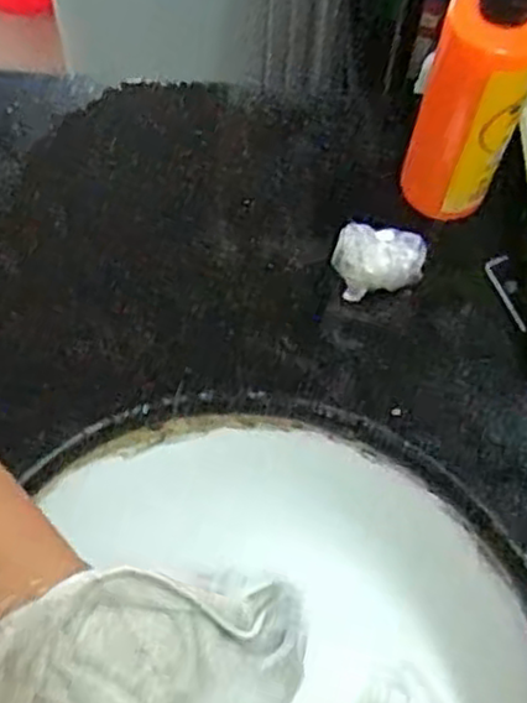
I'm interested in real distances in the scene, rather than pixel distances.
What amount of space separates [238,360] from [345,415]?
0.253 ft

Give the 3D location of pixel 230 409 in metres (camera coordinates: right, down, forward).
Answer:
(-0.021, 0.033, 0.553)

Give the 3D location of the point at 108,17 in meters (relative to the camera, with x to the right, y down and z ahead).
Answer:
(-0.233, -0.500, 1.236)

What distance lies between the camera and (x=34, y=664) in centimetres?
36.7

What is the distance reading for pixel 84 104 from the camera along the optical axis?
2.107 feet

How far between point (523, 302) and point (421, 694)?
0.883 feet

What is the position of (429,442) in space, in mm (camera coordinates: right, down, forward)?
(99, 51, 536)

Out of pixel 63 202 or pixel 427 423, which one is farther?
pixel 63 202

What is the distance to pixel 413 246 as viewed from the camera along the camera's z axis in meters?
0.558

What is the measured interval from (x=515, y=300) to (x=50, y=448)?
0.307 meters

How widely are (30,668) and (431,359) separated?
1.001 feet

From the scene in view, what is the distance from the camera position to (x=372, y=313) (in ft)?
1.889

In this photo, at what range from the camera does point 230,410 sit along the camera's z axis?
553 millimetres

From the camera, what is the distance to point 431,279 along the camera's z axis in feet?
1.904

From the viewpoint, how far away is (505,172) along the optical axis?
61.8 centimetres

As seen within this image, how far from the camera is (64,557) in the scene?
0.395m

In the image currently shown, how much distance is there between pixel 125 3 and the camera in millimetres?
1208

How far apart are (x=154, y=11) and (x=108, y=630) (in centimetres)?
102.1

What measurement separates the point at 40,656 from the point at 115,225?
32.1 centimetres
